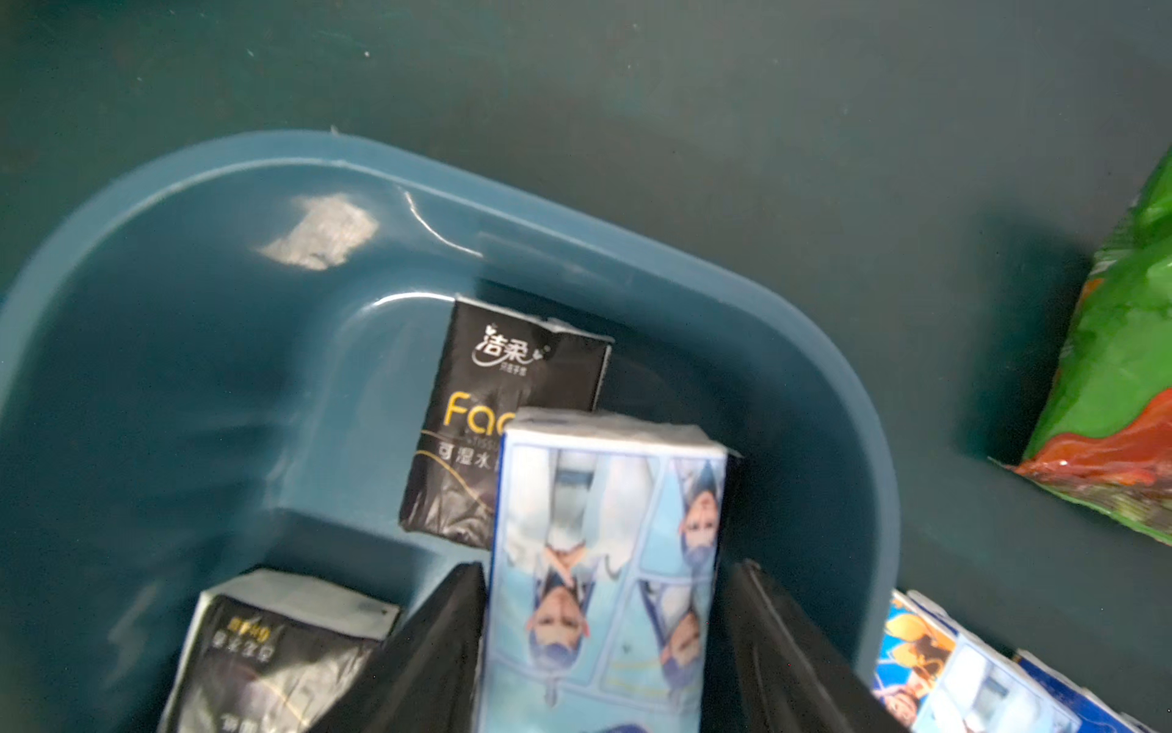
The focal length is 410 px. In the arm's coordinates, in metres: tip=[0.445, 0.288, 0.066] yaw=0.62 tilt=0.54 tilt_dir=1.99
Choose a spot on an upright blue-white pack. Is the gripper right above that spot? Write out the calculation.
Upright blue-white pack: at (602, 509)
Spot straight below the gripper: (593, 596)
Offset right in the image: about -0.001 m
Offset up in the image: about 0.023 m
Image right, in the arm's axes = (cos(yaw), sin(yaw)) = (cos(0.62), sin(0.62)) = (0.814, 0.581)
Image up, in the arm's axes = (-sin(yaw), cos(yaw)) = (-0.581, 0.814)
Move = offset right * image right + offset up * image up = -0.001 * (0.814, 0.581) + 0.023 * (-0.581, 0.814) = (-0.014, 0.018) m
New position = tip + move = (0.445, 0.288) + (-0.014, 0.018) = (0.431, 0.306) m
Length of the move = sqrt((-0.014)^2 + 0.018^2) = 0.023 m
Lined up (within 0.02 m)? 0.023 >= 0.02, so no
